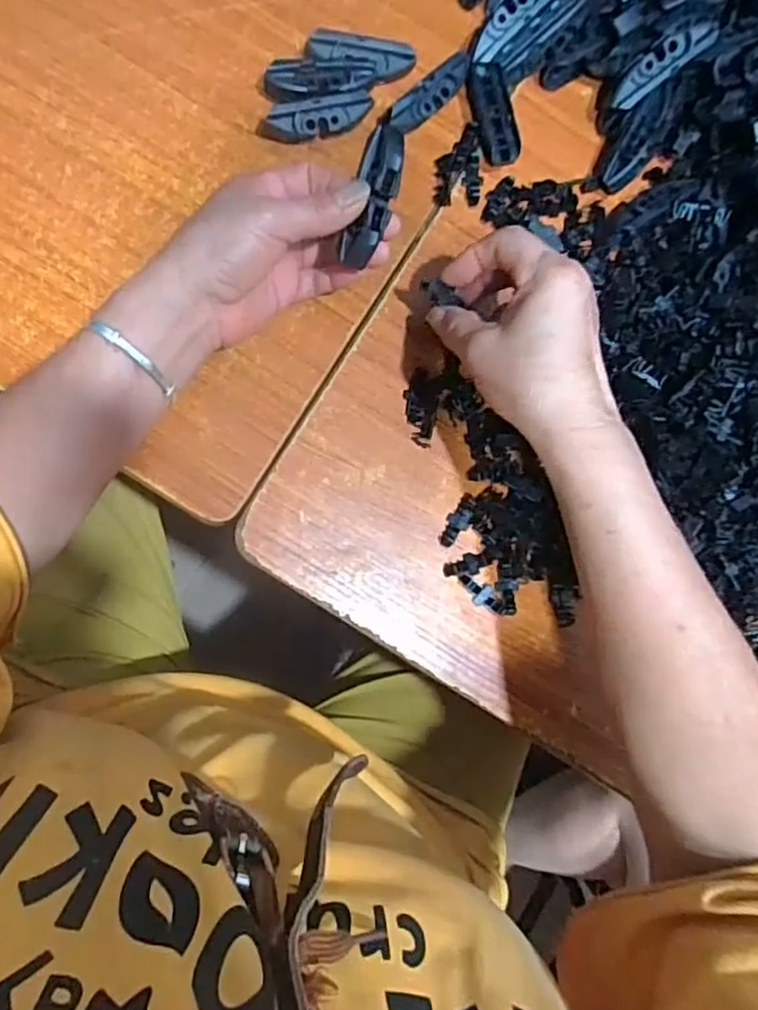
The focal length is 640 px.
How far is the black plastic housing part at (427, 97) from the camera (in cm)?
42.3
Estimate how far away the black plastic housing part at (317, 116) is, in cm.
41.5
